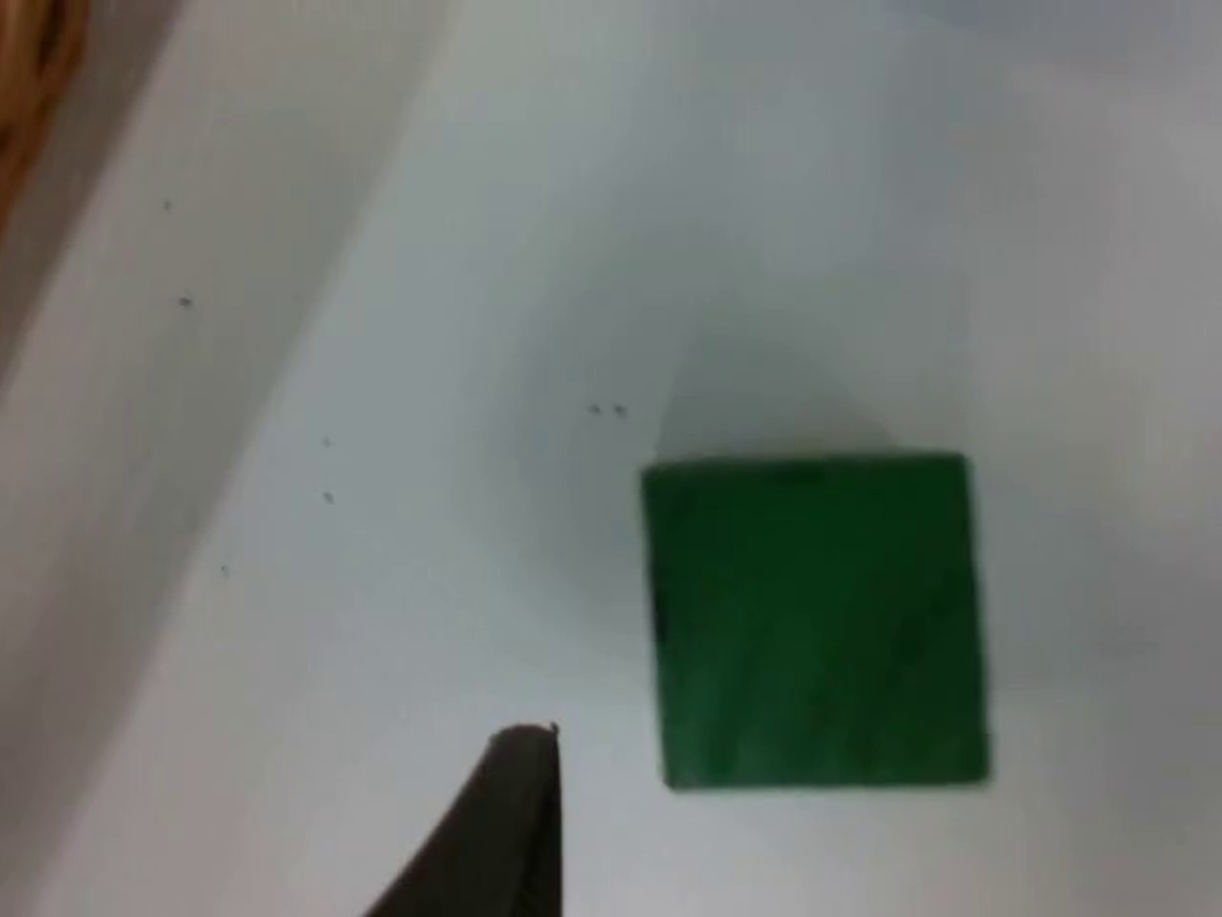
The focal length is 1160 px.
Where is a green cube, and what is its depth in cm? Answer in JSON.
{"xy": [818, 621], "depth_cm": 17.3}
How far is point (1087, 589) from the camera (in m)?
0.219
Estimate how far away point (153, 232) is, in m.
0.231
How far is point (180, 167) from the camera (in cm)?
23.1
